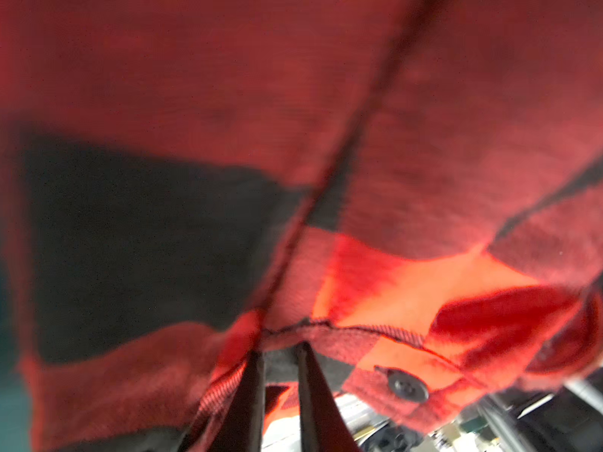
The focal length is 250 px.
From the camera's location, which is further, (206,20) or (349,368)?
(349,368)

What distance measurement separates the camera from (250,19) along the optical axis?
0.041m

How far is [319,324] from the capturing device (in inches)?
3.74

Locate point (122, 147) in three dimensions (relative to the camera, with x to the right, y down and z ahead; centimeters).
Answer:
(-3.4, -1.4, 4.6)

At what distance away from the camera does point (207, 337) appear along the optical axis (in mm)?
81

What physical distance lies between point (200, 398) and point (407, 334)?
0.082 m

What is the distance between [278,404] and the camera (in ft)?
0.363

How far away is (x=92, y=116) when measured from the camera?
0.135ft

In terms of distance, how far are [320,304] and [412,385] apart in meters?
0.068

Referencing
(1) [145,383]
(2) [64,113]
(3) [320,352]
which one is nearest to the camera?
(2) [64,113]

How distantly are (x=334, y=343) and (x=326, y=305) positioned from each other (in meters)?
0.017

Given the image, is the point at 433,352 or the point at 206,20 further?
the point at 433,352

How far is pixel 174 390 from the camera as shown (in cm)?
8.4

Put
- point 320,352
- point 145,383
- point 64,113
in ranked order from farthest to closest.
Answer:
point 320,352, point 145,383, point 64,113

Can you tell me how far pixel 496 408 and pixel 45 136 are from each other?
20.63 inches

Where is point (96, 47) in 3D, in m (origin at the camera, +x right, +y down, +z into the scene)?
(-0.032, -0.026, 0.037)

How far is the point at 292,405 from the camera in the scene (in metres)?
0.117

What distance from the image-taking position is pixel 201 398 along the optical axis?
92 mm

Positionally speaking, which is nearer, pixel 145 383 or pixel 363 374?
pixel 145 383

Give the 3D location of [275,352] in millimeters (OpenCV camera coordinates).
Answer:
(-10, 43, 94)

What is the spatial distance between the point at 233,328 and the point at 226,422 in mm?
26

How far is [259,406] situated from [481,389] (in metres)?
0.113

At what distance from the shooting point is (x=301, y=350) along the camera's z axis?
0.090 meters
